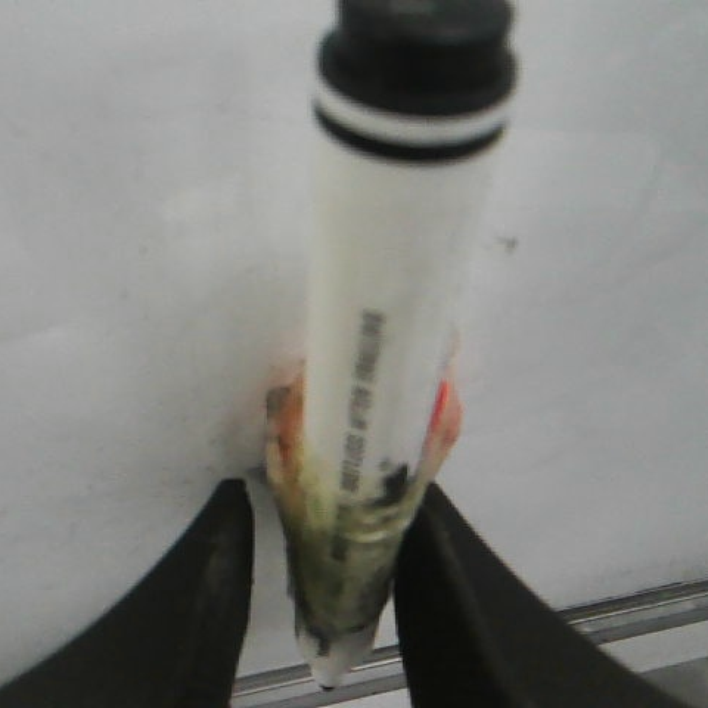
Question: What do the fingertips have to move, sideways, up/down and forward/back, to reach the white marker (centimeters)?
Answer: 0.6 right, 7.0 up, 4.1 back

